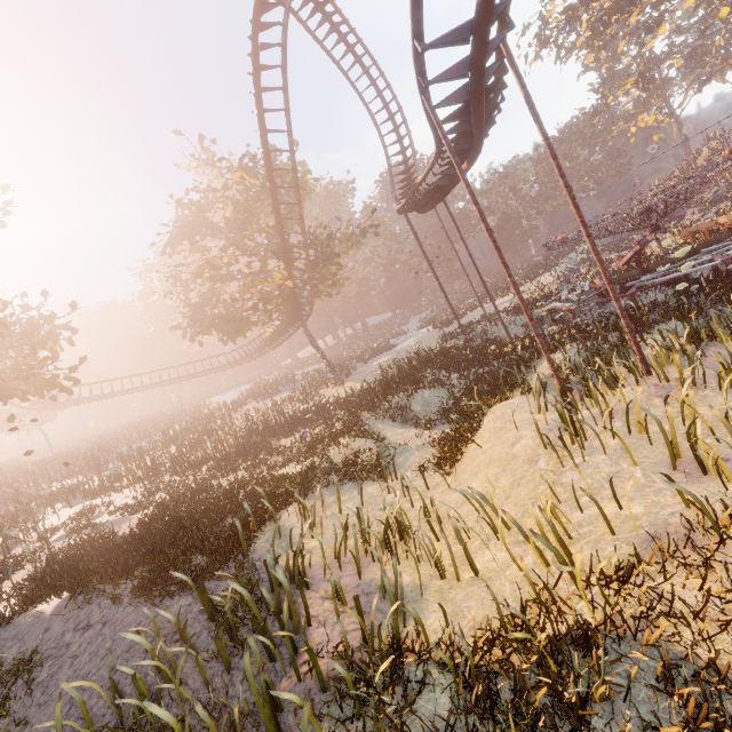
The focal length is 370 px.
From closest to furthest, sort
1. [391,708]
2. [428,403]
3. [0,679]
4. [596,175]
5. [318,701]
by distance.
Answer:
[391,708] → [318,701] → [0,679] → [428,403] → [596,175]

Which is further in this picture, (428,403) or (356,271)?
(356,271)

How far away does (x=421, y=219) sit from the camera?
76188mm

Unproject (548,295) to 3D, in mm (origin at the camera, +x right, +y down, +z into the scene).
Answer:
(13240, -5105, 26562)

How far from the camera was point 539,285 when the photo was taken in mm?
33094

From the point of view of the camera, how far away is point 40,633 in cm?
849

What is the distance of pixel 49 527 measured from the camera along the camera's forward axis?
54.6 feet

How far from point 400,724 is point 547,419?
8.19 metres

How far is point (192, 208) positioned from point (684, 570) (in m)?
28.7

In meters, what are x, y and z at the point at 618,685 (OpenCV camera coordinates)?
(2.61, 3.30, 3.78)

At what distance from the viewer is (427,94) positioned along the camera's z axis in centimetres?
946

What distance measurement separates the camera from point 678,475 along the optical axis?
19.8 feet

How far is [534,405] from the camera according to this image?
11.7 metres

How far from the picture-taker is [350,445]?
47.3 ft

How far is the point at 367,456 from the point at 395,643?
843 cm

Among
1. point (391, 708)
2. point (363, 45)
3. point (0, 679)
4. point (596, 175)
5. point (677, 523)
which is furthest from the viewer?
point (596, 175)

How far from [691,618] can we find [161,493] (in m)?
18.7

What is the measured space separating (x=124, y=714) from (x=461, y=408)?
12773 mm

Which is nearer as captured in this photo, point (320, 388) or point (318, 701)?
point (318, 701)

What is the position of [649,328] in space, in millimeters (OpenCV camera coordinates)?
(10254, -1346, 13258)

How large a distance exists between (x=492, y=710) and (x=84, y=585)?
10.7 metres

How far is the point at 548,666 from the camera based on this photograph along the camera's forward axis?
4.31m

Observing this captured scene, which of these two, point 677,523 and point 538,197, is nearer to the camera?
point 677,523
